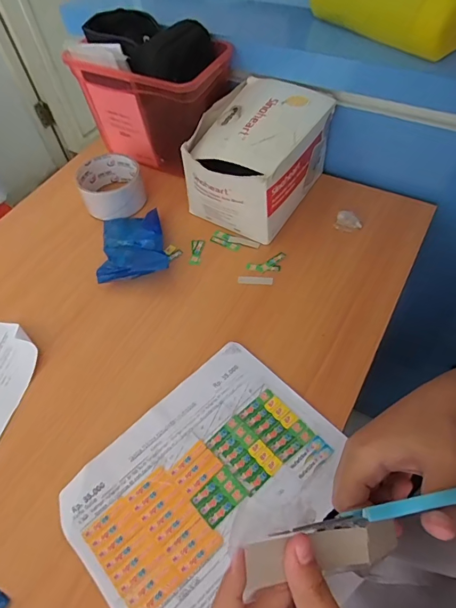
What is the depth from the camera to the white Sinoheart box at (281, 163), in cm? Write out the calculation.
Edge pixels: (287, 82), (224, 228)
Actual size parallel to the image plane ≈ 19.3 cm
Size in pixels = √((287 − 224)² + (228 − 82)²) = 159 px
Focal length ≈ 410 px
Distance = focal length × actual size / size in pixels = 410 × 19.3 / 159 = 49.8 cm
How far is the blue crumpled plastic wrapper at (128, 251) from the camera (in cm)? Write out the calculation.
Edge pixels: (96, 276), (169, 257)
Actual size parallel to the image plane ≈ 8.8 cm
Size in pixels = √((169 − 96)² + (276 − 257)²) = 75 px
Distance = focal length × actual size / size in pixels = 410 × 8.8 / 75 = 48.1 cm
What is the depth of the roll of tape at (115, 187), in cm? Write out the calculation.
Edge pixels: (103, 154), (119, 218)
Actual size parallel to the image plane ≈ 8.5 cm
Size in pixels = √((119 − 103)² + (218 − 154)²) = 66 px
Distance = focal length × actual size / size in pixels = 410 × 8.5 / 66 = 52.8 cm
